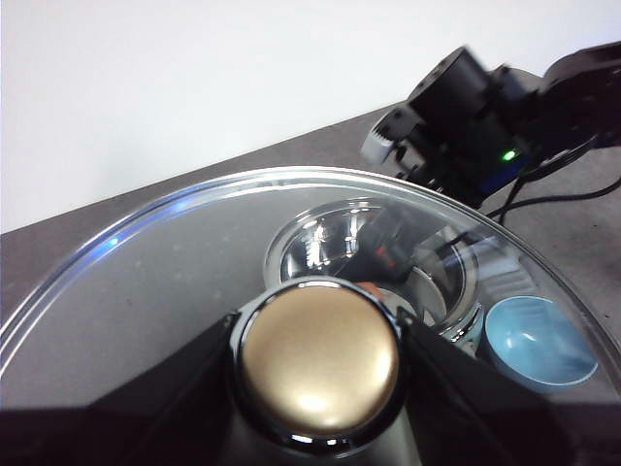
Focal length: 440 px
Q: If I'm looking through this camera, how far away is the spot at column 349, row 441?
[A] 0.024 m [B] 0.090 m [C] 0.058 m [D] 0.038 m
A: B
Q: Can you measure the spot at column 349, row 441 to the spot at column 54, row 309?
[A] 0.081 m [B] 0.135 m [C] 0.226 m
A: B
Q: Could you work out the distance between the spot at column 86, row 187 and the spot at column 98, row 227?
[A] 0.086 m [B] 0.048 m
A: A
